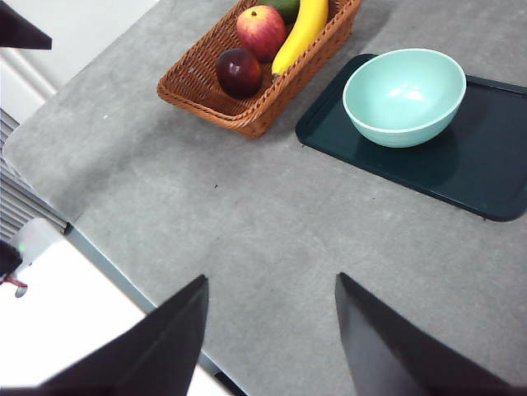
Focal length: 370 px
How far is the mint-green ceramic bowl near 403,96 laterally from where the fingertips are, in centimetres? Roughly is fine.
Right 16 cm.
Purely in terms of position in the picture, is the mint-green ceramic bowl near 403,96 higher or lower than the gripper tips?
Higher.
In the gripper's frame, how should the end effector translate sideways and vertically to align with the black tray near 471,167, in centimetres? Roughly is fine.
Right 20 cm / down 4 cm.
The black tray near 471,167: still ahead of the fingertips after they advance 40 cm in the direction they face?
No.
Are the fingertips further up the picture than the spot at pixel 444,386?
Yes.
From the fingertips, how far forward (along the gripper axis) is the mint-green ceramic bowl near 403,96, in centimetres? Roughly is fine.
Around 35 cm.
